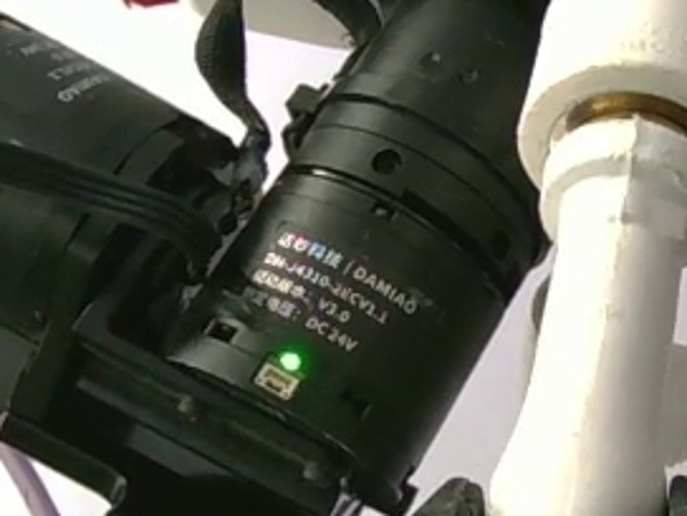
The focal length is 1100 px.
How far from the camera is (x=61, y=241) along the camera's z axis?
0.735 ft

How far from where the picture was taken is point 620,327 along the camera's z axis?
14.5 centimetres

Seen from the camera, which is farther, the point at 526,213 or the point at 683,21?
the point at 526,213

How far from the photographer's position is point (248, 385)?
21.4 centimetres

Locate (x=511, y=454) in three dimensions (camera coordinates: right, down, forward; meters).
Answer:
(0.022, 0.025, 0.140)

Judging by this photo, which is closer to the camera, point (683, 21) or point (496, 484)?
point (496, 484)

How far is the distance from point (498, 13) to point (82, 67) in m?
0.085

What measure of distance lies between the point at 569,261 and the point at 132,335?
0.101 m

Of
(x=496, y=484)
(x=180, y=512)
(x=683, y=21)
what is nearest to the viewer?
(x=496, y=484)

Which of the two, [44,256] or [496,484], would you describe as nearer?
[496,484]

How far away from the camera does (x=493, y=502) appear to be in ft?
0.449

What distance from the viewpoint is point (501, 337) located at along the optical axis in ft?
2.054

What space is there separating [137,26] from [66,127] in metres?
0.453

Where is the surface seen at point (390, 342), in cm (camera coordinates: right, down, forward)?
(1.0, 1.6, 21.7)

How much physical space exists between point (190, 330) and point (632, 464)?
11.0 centimetres

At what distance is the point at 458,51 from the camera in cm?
23.7

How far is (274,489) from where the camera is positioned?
217mm

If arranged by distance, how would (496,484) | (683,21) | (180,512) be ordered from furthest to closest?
(180,512)
(683,21)
(496,484)

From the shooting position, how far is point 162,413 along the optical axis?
0.727 ft

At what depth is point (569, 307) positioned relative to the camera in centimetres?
15.0

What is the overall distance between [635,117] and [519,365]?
0.467m

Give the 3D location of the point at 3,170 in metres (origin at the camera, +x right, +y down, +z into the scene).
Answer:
(-0.059, -0.015, 0.223)
